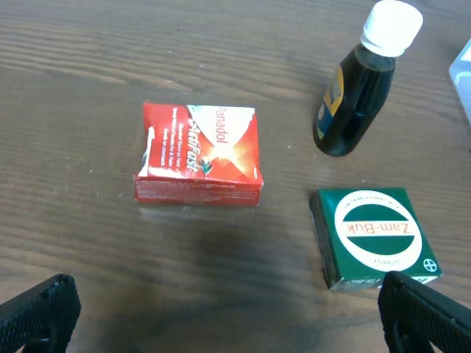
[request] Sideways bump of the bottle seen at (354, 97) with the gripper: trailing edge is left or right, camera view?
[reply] left
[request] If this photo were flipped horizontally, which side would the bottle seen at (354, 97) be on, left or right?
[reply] left
